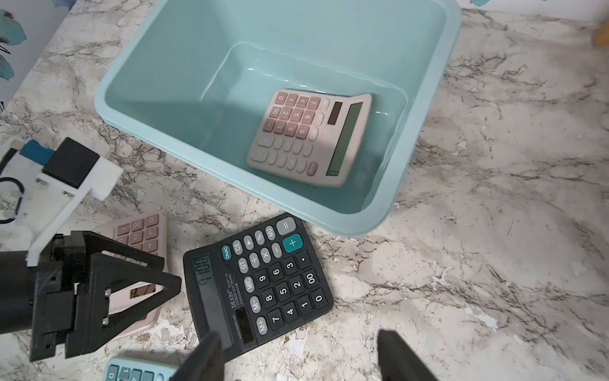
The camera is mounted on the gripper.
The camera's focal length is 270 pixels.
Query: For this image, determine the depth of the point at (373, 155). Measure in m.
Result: 0.345 meters
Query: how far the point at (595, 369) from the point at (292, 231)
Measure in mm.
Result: 313 millimeters
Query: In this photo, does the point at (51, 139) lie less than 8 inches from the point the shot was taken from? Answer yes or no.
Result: no
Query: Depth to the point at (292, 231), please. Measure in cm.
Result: 31.0 centimeters
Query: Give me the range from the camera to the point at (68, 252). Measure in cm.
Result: 19.7 centimeters
